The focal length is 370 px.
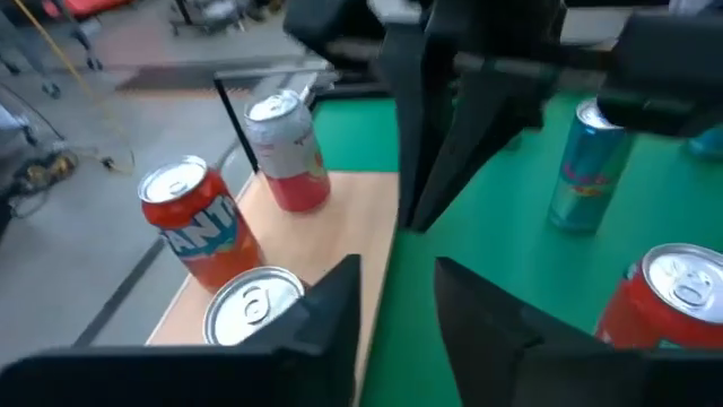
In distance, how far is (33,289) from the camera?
5.289 ft

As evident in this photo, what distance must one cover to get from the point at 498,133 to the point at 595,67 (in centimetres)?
4.3

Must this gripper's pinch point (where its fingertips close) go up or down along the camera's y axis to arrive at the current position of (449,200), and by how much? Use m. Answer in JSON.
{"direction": "up", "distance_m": 0.022}

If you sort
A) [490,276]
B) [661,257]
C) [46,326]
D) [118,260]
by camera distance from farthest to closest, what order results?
[118,260] → [46,326] → [490,276] → [661,257]

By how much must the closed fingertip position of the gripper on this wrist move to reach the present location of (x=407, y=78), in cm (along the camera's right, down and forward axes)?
(0.8, -7.5, 4.9)

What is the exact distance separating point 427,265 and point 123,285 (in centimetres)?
161.3

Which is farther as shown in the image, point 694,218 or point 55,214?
point 55,214

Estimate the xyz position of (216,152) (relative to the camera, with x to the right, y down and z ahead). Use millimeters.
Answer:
(-885, -326, 2174)

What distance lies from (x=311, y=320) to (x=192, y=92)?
10.411ft

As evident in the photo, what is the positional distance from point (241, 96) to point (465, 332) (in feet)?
9.205

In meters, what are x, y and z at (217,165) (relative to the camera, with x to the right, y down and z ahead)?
(-0.837, -0.234, 2.073)

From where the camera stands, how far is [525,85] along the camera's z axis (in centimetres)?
14.0

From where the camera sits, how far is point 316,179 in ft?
1.266

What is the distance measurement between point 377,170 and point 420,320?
0.768ft

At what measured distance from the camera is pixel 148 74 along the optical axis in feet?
10.593

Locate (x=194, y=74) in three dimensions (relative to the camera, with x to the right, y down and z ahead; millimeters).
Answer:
(-1426, -1114, 3051)

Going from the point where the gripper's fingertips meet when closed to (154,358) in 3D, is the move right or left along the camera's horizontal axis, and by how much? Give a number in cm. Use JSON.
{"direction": "left", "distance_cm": 3.0}

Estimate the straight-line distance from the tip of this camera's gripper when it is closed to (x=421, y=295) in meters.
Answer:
0.269

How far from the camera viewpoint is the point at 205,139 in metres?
2.300

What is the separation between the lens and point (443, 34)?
145 mm

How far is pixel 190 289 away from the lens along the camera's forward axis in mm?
359

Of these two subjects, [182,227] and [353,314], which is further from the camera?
[182,227]

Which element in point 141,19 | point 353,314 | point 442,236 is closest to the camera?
point 353,314

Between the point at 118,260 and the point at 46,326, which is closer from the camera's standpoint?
the point at 46,326

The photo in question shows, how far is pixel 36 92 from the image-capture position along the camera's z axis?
3317 millimetres

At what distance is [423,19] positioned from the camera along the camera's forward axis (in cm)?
15.6

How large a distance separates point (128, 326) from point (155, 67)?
9.117ft
